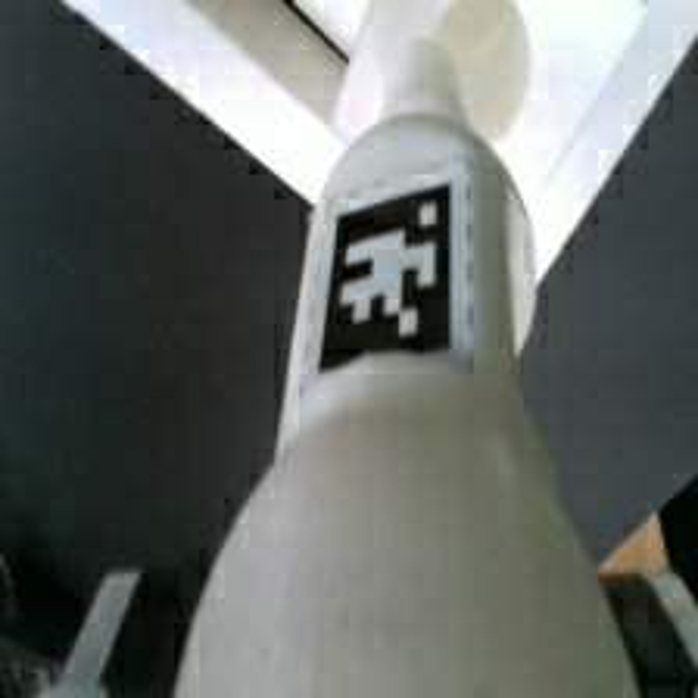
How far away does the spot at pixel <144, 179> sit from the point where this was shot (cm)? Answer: 22.7 cm
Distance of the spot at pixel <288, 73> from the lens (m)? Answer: 0.172 m
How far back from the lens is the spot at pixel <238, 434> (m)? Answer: 0.299 m
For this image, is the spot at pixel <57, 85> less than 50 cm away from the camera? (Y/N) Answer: Y
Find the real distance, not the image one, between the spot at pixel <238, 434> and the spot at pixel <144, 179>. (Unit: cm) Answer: 10.6 cm
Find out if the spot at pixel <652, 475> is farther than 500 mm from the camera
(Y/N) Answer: N
